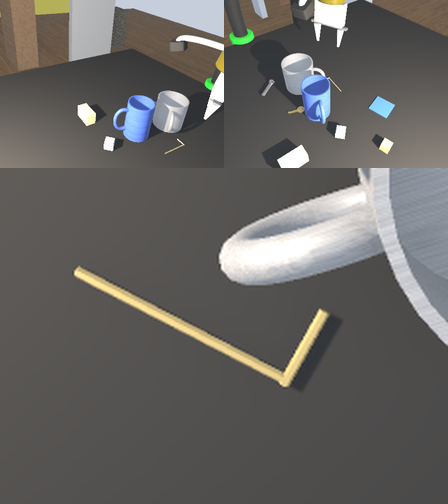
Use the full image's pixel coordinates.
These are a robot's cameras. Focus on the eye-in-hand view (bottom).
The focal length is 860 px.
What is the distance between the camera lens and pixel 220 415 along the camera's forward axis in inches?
10.47

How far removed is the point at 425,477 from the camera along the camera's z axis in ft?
0.864

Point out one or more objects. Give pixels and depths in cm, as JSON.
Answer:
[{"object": "hex key", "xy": [210, 339], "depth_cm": 25.7}]

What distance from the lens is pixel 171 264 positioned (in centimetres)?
25.5

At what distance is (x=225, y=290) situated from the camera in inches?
10.06

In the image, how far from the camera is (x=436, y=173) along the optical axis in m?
0.235
